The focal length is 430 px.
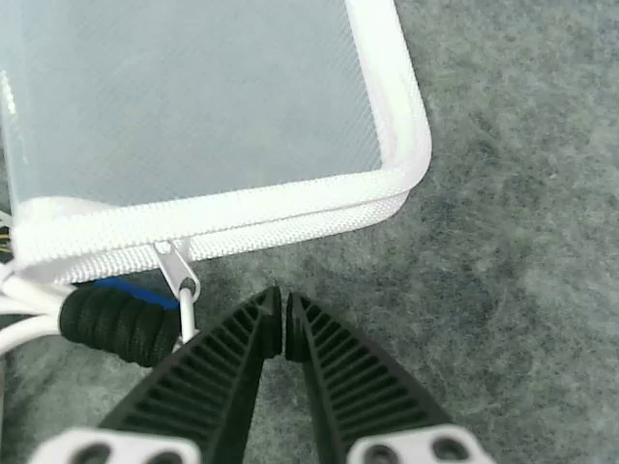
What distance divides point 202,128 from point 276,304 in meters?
0.07

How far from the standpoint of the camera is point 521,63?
17.1 cm

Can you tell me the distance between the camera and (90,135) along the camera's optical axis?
0.15 meters

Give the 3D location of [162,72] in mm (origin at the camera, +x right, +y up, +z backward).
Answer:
(-57, 58, -158)

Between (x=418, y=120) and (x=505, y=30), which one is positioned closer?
(x=418, y=120)

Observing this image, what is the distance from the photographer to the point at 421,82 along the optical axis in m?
0.17

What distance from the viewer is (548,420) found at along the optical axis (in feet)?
0.44

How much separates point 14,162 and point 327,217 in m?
0.10

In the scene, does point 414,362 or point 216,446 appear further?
point 414,362

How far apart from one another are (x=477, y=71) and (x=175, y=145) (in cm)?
11.6

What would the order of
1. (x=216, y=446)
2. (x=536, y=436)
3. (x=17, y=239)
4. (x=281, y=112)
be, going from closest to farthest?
(x=216, y=446) → (x=17, y=239) → (x=536, y=436) → (x=281, y=112)

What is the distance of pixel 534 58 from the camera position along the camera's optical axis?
0.565ft

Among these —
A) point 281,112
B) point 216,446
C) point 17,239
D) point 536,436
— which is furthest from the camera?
point 281,112

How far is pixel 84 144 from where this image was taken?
14.9cm

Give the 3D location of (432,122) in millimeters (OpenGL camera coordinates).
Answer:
(42, 41, -160)

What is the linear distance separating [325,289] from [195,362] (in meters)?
0.05

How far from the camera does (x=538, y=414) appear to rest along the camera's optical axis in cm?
13.5

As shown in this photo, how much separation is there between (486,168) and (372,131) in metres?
0.04

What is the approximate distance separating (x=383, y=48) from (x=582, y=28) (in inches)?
3.59

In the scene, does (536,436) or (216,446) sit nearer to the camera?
(216,446)

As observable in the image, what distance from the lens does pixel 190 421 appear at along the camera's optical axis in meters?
0.08

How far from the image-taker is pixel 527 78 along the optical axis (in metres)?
0.17

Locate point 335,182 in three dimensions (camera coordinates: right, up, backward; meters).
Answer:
(0.005, 0.015, -0.126)
